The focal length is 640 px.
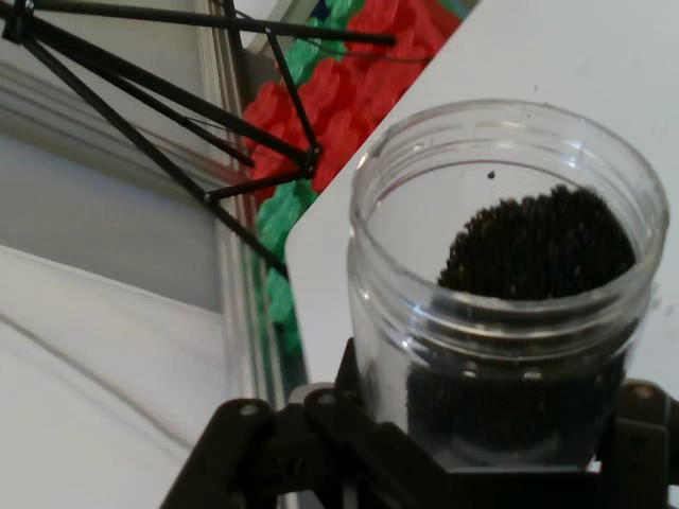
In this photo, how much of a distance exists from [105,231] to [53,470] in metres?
0.402

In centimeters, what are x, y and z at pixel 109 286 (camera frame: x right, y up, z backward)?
(-33.1, -4.7, -92.9)

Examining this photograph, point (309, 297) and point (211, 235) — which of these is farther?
point (211, 235)

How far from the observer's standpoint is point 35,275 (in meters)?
0.862

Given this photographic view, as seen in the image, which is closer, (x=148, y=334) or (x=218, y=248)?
(x=148, y=334)

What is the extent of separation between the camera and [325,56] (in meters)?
1.144

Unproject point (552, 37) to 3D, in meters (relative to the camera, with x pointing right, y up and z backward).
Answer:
(0.203, 0.208, -0.619)

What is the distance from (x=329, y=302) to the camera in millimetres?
771

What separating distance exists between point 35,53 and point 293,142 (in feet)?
1.622

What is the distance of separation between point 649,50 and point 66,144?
0.879m

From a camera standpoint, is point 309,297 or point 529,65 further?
point 309,297

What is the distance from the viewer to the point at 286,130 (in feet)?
3.872

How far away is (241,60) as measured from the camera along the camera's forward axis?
1601 mm

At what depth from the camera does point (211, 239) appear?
1.150 m

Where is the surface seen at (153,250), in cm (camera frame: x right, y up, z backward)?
(-30.0, 0.6, -103.6)

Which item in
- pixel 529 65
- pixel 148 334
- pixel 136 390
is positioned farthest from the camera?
pixel 148 334

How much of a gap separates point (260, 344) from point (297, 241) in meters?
0.168

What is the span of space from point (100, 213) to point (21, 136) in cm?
17.1

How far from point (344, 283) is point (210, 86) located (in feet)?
2.901

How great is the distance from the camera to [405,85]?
0.888 meters

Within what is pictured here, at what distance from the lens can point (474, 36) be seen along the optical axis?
0.714m

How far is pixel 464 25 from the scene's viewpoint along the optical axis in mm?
734

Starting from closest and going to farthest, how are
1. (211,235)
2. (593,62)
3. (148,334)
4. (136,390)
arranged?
(593,62) < (136,390) < (148,334) < (211,235)
